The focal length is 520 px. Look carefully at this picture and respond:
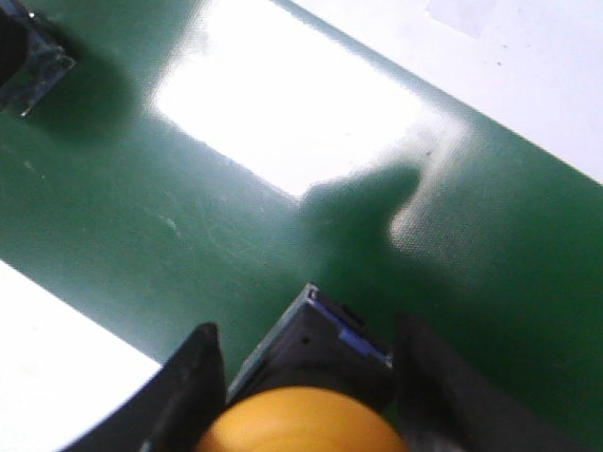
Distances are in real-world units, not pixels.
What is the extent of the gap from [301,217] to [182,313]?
62 millimetres

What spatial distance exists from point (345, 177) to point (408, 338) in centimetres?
10.6

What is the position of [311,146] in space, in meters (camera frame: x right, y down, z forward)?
(0.004, -0.031, 0.201)

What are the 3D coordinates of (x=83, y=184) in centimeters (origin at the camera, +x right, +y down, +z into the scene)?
(-8.9, -1.7, 21.3)

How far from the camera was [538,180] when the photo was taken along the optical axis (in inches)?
7.42

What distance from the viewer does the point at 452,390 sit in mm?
82

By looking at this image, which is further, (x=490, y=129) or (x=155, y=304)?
(x=155, y=304)

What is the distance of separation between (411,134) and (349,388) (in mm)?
111

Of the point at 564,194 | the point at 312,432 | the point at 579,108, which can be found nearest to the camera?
the point at 312,432

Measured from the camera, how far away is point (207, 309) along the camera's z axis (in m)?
0.21

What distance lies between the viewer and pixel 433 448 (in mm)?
88

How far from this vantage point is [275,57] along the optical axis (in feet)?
0.66

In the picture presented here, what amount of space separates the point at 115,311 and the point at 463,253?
0.14 meters

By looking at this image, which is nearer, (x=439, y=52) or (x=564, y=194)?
(x=564, y=194)

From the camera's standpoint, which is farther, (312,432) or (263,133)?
(263,133)

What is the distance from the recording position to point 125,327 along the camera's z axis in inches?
8.38

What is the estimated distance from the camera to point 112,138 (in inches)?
8.30

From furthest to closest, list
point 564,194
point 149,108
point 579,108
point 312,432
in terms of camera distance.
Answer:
point 579,108 → point 149,108 → point 564,194 → point 312,432

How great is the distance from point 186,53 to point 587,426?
0.20m

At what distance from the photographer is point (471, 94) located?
25.9cm

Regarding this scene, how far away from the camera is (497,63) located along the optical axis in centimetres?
25.7

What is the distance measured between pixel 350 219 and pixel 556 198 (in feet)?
0.24

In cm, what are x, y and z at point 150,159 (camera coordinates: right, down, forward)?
(-6.1, -2.7, 20.9)
